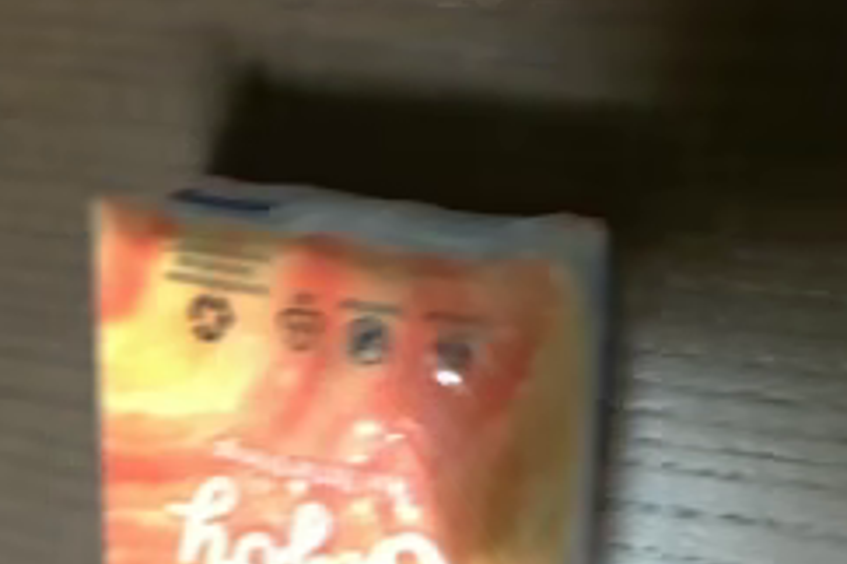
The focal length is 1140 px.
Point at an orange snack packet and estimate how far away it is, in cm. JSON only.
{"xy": [348, 341], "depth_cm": 11.4}
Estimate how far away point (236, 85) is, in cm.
13.5
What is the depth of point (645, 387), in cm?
13.0
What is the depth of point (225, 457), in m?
0.119
